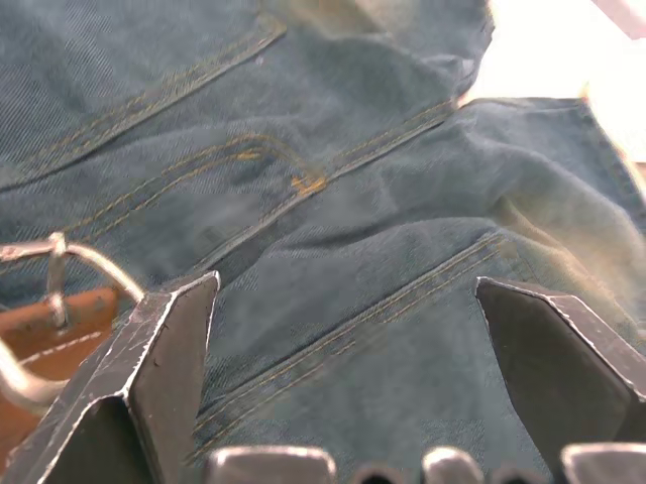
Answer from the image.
(1) How far are the surface at x=325, y=200 and the buckle seen at x=58, y=304 from each other, in m?
Solution: 0.118 metres
(2) Which is the more distant of the buckle seen at x=58, y=304 and the surface at x=68, y=158?
Solution: the surface at x=68, y=158
(3) Camera distance of the surface at x=325, y=200, in m?
Solution: 0.194 metres
(4) How far does the surface at x=35, y=128 lie from the point of view of this shot, in m?
Solution: 0.157 metres
(5) Say how far the surface at x=68, y=158 is from the surface at x=331, y=334. In m, please.
Solution: 0.129 metres
(6) How far apart are the surface at x=330, y=77 and the surface at x=35, y=128 in real space, point to point, in m?
Solution: 0.154 metres
